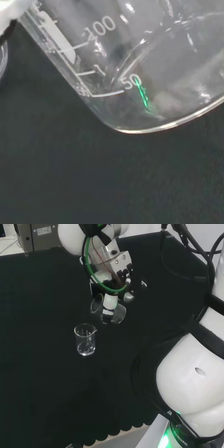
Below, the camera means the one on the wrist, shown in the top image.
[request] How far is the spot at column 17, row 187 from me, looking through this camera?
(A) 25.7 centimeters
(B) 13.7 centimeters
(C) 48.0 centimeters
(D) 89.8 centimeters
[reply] A
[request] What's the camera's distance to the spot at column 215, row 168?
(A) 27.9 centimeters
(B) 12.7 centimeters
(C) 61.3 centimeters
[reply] A
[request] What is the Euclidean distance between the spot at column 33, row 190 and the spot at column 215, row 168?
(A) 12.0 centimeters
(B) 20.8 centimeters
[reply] A
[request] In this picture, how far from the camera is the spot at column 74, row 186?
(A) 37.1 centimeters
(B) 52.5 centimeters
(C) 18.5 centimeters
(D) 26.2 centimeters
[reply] D
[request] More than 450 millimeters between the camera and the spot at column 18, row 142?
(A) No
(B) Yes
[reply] A
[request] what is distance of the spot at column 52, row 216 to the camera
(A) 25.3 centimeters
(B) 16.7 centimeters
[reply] A
